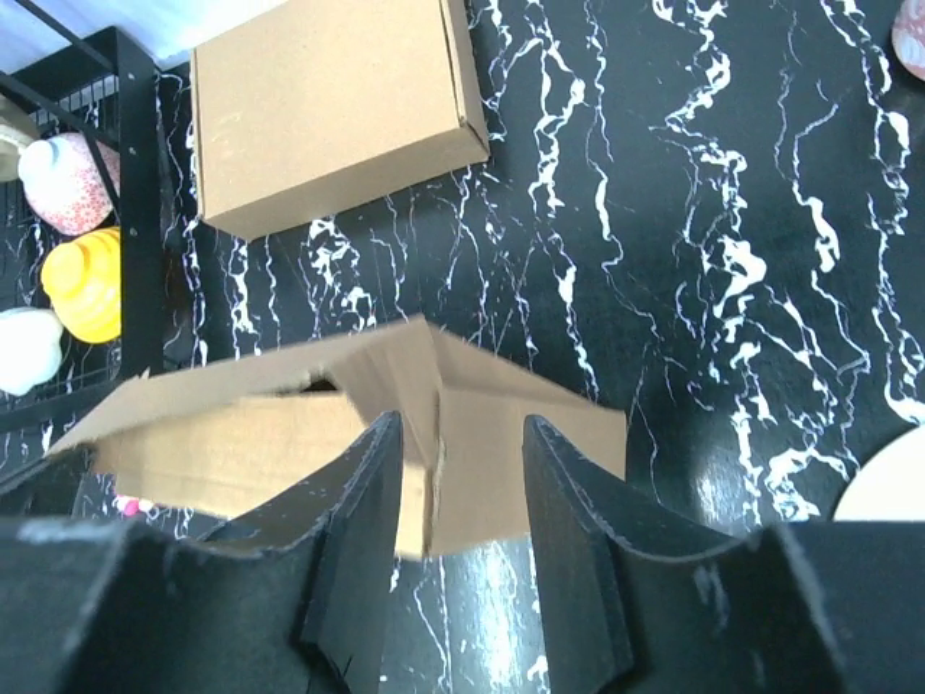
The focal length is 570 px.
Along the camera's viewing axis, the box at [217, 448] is thirty centimetres out.
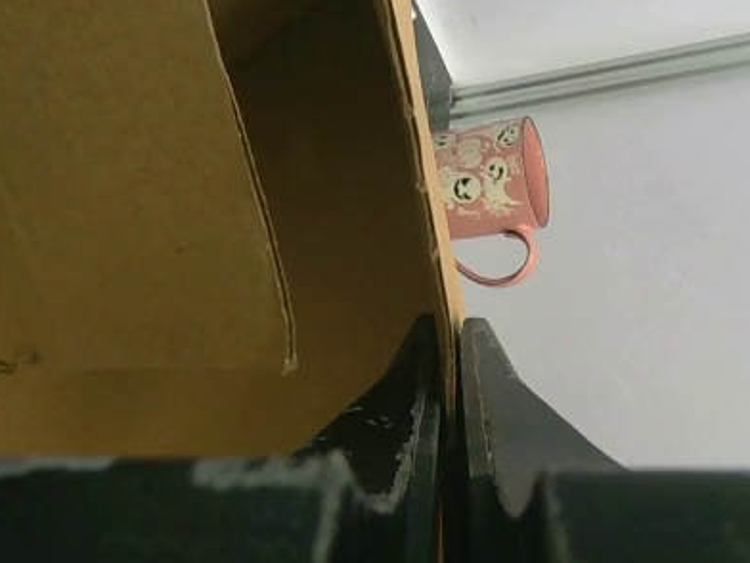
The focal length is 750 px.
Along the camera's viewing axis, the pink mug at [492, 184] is fifty-five centimetres out.
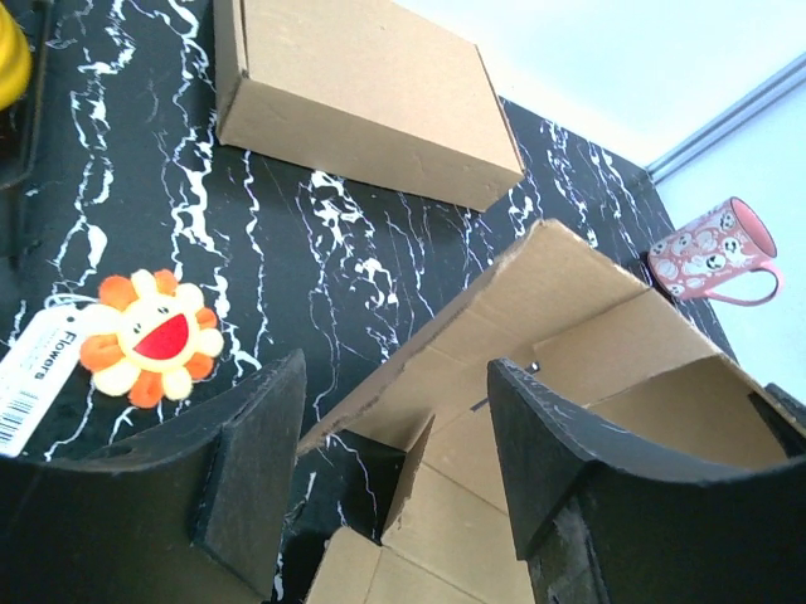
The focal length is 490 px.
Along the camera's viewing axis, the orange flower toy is twenty-four centimetres out.
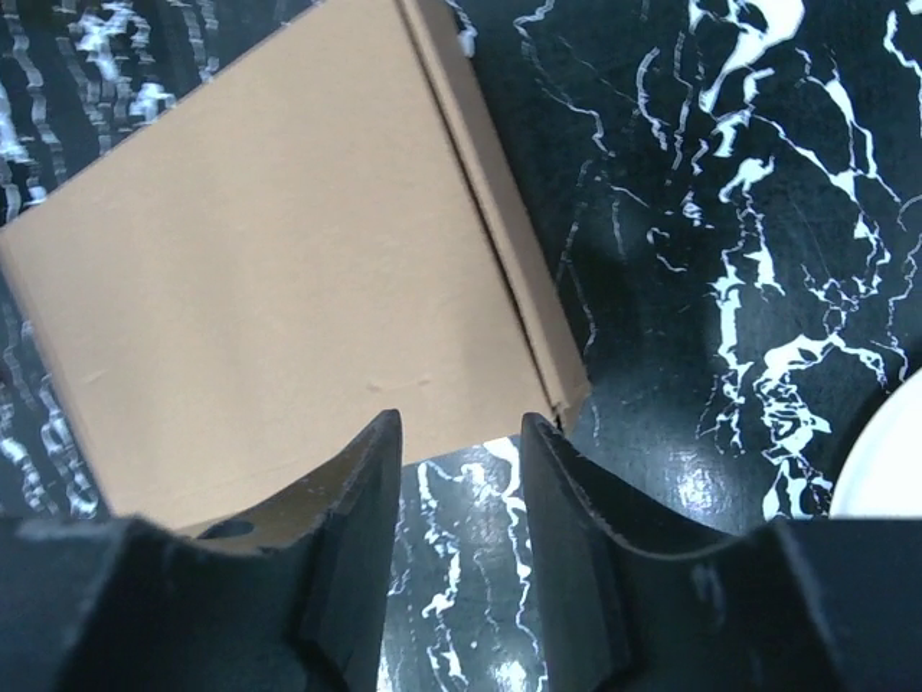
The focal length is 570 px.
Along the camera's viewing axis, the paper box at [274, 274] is twenty-four centimetres out.
